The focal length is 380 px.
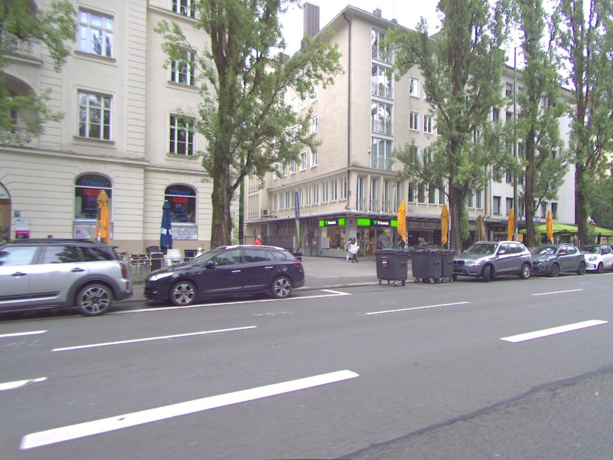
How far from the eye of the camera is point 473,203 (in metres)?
35.4

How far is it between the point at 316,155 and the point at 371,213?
7158mm

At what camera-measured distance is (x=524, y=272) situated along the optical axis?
1698cm

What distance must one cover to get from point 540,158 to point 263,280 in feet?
82.1

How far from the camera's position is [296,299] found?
9854 millimetres

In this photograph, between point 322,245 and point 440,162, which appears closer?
point 440,162

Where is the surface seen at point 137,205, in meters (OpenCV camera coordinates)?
(-8.77, -1.22, 19.74)

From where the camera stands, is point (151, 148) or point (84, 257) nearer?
point (84, 257)

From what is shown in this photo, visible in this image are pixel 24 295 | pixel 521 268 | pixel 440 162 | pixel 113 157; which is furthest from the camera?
pixel 440 162

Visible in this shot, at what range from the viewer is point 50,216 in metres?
17.9

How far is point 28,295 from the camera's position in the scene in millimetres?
7579

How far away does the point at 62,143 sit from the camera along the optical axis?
1815 cm

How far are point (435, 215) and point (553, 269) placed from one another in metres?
13.3

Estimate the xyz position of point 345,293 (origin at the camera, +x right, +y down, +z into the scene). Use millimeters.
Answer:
(1120, 1782, 10954)

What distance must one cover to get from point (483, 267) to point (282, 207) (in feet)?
80.6

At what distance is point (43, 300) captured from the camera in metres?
7.71

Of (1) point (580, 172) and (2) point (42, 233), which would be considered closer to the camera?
(2) point (42, 233)

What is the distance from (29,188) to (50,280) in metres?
12.6

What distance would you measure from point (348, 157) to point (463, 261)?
1448 cm

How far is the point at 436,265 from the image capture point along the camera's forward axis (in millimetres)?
15148

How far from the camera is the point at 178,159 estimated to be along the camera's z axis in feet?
72.7

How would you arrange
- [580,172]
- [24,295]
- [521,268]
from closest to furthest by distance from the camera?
[24,295]
[521,268]
[580,172]

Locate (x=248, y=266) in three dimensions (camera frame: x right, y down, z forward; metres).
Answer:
(-1.56, 0.95, 10.22)
